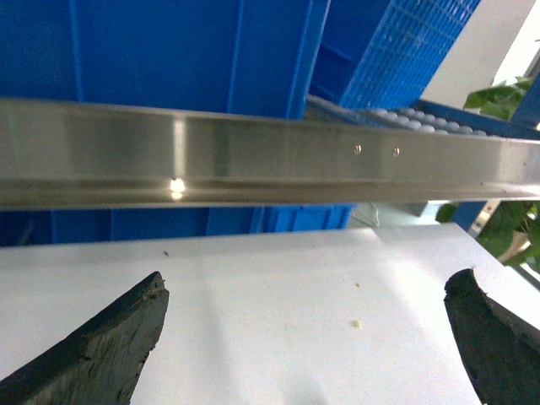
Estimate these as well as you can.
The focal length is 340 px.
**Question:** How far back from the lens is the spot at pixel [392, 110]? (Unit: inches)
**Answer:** Close to 33.5 in.

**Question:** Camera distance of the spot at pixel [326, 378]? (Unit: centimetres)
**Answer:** Its depth is about 33.9 cm.

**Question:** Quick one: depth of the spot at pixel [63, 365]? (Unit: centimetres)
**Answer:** I'd say 6.4 cm.

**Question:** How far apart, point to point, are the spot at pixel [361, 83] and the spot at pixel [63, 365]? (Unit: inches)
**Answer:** approx 27.7 in

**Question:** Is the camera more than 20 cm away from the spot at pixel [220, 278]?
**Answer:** Yes.

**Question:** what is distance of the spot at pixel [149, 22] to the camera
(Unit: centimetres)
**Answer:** Around 28.5 cm.

